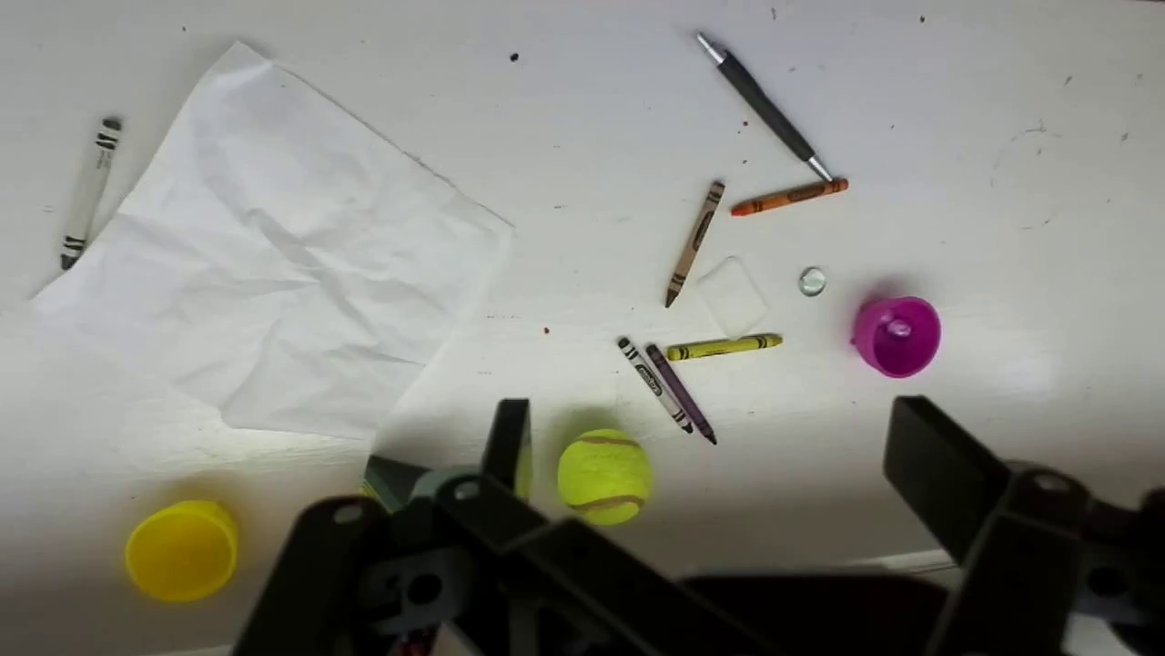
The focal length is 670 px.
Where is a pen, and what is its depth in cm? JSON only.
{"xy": [765, 106], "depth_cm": 45.1}
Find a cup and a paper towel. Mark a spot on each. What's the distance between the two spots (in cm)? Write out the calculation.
Cup: at (877, 338), depth: about 51.2 cm
Paper towel: at (300, 263), depth: about 40.7 cm
Gap in the image plane: about 40.0 cm
Depth gap = 51.2 - 40.7 = 10.5 cm
Total distance = sqrt(gap in the image plane^2 + depth gap^2) = sqrt(40.0^2 + 10.5^2) = 41.4 cm
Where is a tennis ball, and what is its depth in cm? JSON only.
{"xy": [604, 477], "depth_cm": 42.2}
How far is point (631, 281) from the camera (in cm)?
46.3
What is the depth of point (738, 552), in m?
0.530
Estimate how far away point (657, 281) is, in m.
0.467
